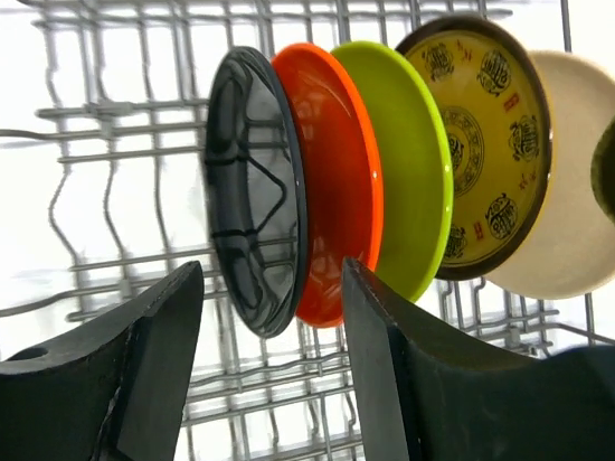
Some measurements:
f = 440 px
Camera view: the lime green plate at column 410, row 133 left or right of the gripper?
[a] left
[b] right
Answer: [b] right
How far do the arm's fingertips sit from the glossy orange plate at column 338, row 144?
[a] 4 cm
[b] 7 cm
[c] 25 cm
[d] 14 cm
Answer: [b] 7 cm
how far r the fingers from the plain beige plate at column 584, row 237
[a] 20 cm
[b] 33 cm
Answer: [a] 20 cm
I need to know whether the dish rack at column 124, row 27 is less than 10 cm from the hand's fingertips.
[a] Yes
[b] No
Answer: [b] No
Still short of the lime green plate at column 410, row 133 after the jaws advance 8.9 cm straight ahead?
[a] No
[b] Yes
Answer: [a] No
